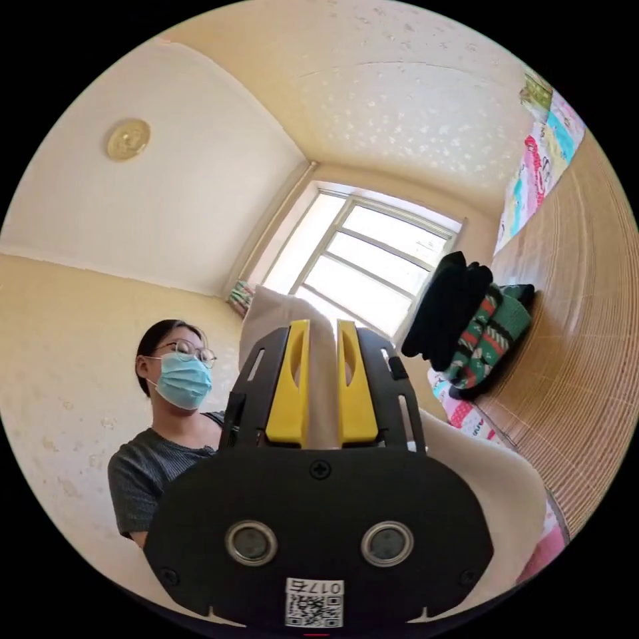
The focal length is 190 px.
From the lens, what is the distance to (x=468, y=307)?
1.491ft

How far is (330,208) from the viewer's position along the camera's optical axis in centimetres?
221.7

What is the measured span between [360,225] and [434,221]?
33.93 inches

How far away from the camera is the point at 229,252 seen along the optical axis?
7.185 feet

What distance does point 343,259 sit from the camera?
2063 millimetres

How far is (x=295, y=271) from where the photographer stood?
2.341 m

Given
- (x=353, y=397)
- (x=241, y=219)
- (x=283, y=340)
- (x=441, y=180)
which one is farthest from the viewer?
(x=241, y=219)

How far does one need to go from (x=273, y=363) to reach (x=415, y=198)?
7.209ft

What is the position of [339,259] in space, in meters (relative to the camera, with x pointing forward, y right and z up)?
(2.083, 0.247, 0.771)

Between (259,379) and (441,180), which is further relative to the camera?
(441,180)

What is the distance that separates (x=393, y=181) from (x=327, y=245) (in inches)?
43.34

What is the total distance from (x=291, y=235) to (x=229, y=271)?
3.253ft

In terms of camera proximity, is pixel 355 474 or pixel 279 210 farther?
pixel 279 210

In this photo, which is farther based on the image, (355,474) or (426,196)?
(426,196)

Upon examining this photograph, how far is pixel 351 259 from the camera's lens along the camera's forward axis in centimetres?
203.5

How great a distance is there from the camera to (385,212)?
185.0cm

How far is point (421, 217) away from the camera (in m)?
1.610

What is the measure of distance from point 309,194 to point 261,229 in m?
0.846

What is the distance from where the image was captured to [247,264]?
2325mm

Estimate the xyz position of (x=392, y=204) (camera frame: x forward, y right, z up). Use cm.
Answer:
(174.7, 83.1, 135.8)

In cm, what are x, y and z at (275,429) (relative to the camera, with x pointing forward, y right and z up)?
(6.1, -1.6, -3.8)

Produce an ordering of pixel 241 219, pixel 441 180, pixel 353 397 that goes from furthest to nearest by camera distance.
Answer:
pixel 241 219, pixel 441 180, pixel 353 397

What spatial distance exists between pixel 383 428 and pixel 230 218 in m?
2.583
